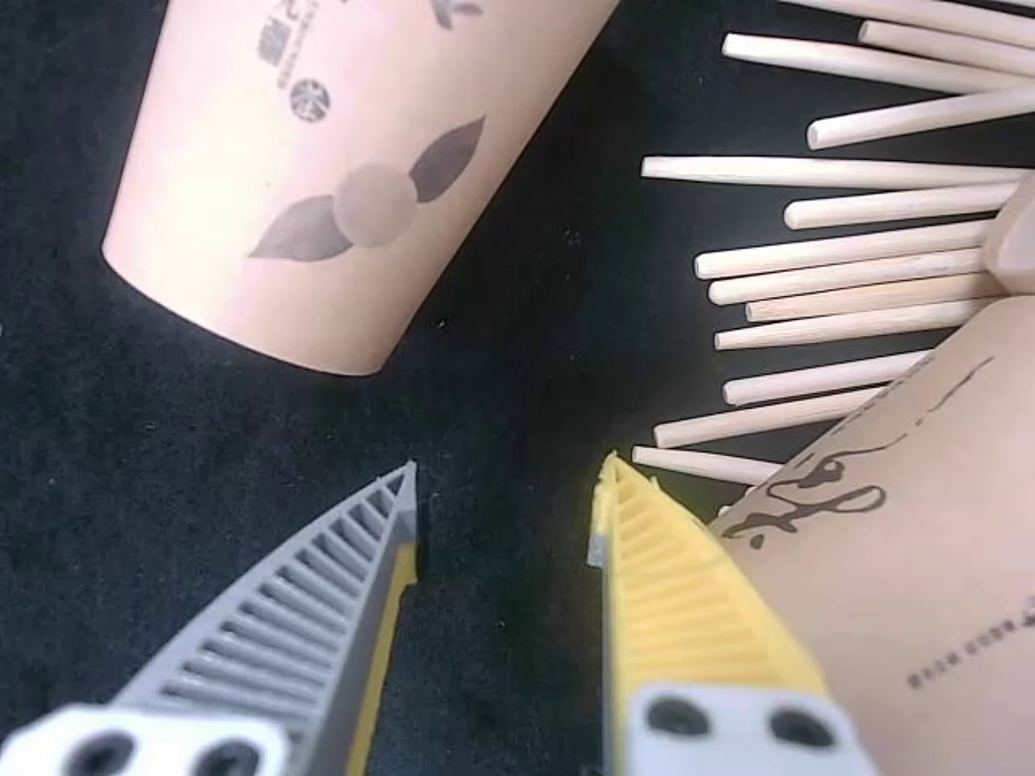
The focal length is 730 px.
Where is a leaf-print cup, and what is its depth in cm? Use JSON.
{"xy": [346, 177], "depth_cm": 10.9}
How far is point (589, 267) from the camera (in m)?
0.164
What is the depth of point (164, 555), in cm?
16.9
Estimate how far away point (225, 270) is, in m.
0.111
